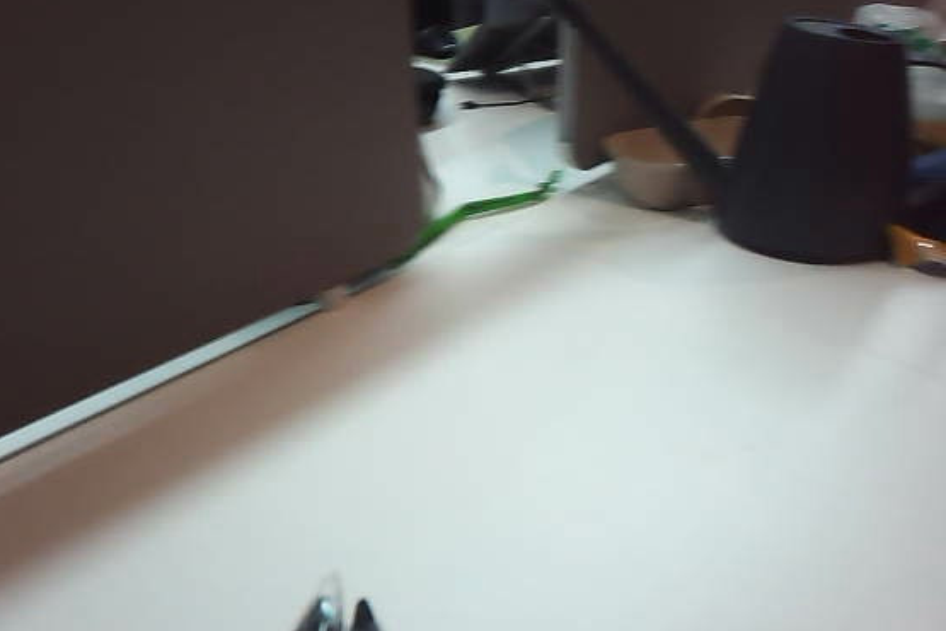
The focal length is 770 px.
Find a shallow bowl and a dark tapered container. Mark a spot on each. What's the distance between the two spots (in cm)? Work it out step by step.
Shallow bowl: at (667, 164), depth ≈ 70.4 cm
Dark tapered container: at (830, 140), depth ≈ 58.9 cm
Gap in the image plane ≈ 8.6 cm
Depth gap = 70.4 - 58.9 = 11.5 cm
Distance = √(gap in the image plane² + depth gap²) = √(8.6² + 11.5²) = 14.4 cm
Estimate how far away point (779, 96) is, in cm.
60.4
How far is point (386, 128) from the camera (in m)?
0.567
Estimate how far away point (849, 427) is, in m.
0.452
